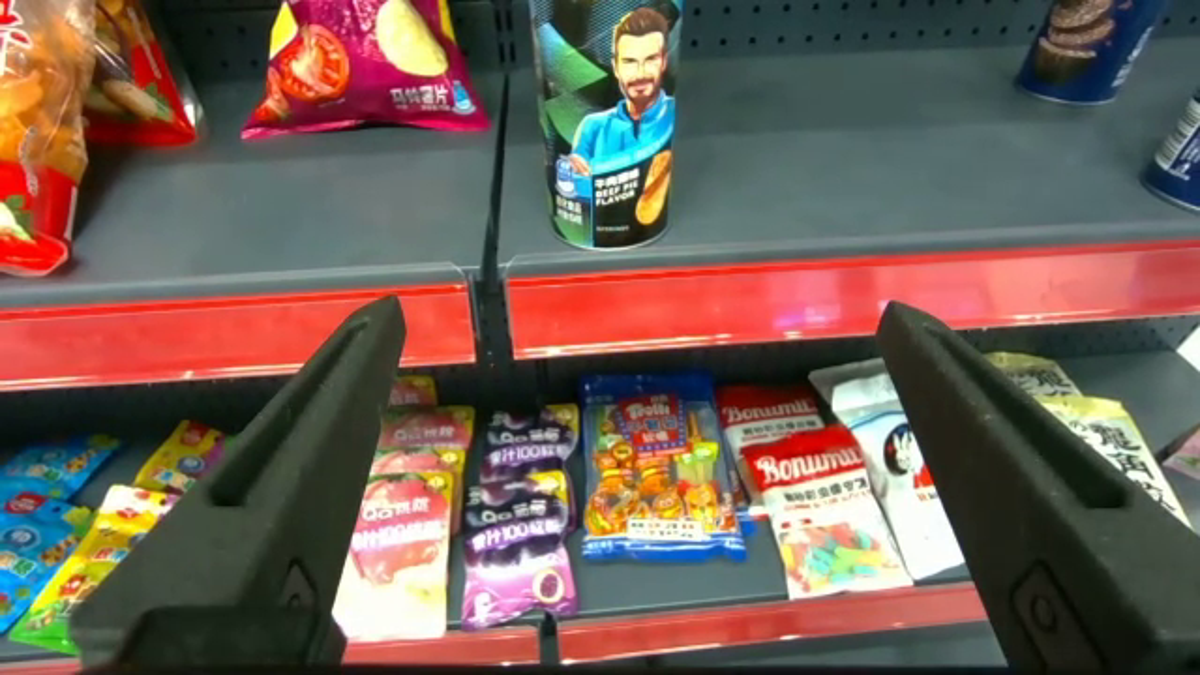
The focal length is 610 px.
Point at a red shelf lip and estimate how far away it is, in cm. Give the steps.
Position in the image: (752, 302)
Opposite edges: (852, 257), (857, 333)
Size in the image = sqrt((857 - 852)^2 + (333 - 257)^2) = 76 px
Real size ≈ 3.9 cm
Depth = focal length * real size / size in the image = 610 * 3.9 / 76 = 31.3 cm
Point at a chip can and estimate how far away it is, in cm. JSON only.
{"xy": [606, 44], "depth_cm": 24.0}
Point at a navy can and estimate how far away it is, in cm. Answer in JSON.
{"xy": [1094, 34], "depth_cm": 41.1}
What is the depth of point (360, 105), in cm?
40.6
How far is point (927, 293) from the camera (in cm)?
30.4
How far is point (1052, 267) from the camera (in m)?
0.303
